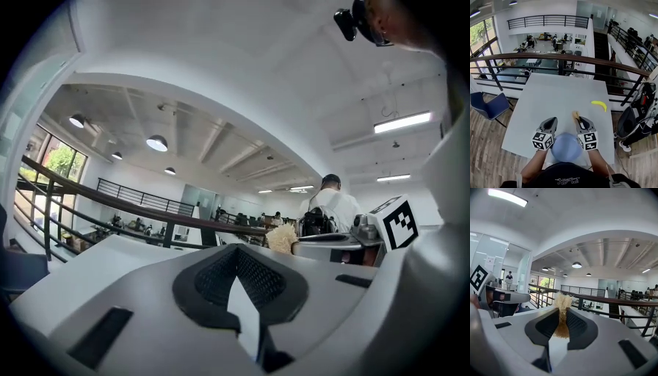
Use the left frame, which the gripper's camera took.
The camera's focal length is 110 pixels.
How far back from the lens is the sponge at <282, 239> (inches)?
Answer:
Roughly 6.7 in
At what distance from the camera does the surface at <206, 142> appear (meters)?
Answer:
Roughly 4.592 m
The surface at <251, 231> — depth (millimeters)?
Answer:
Roughly 1130 mm
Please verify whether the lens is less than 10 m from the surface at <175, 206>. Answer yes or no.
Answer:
Yes
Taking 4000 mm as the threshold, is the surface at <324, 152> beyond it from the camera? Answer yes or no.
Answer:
No
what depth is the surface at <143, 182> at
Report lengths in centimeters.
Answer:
Roughly 500.8 cm
